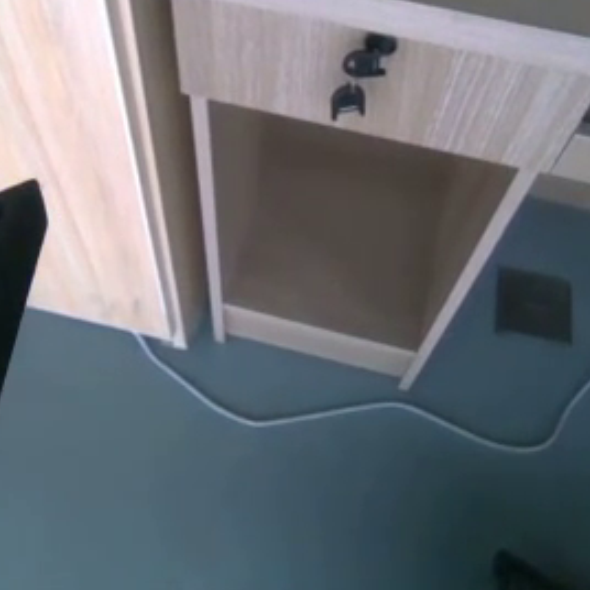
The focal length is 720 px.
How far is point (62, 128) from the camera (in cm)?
60.8
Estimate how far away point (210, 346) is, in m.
1.079
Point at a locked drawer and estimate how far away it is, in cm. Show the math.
Location: (492, 108)
Edges: (176, 39), (574, 127)
Apparent size = √((574 − 176)² + (127 − 39)²) = 408 px
Real size ≈ 28.6 cm
Distance = focal length × real size ÷ apparent size = 720 × 28.6 ÷ 408 = 50.5 cm
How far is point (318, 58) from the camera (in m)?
0.495
